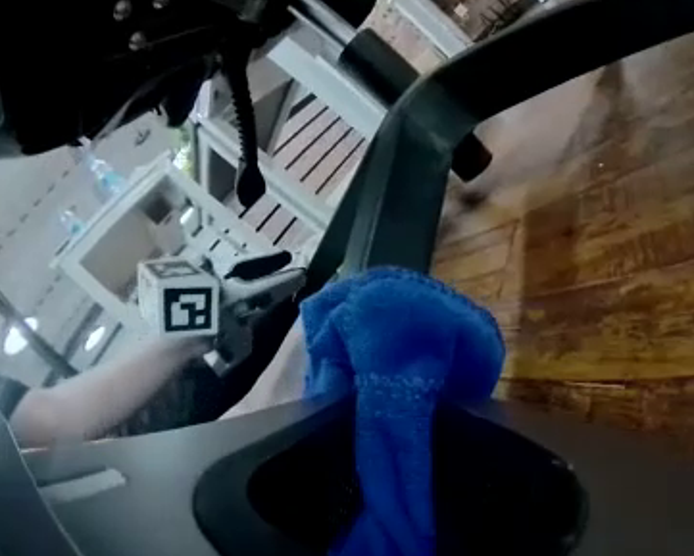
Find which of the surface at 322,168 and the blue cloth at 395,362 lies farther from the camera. The surface at 322,168.
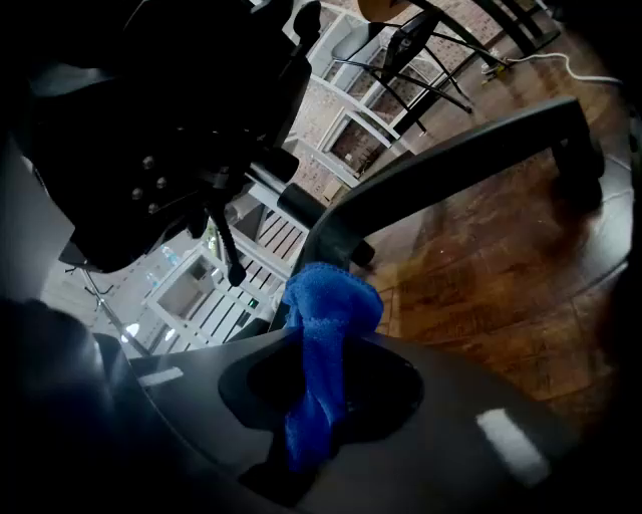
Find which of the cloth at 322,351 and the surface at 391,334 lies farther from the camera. The surface at 391,334.
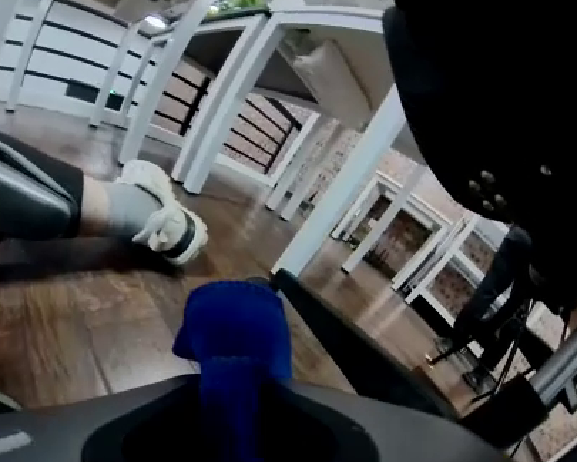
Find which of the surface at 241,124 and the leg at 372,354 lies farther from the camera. The surface at 241,124.
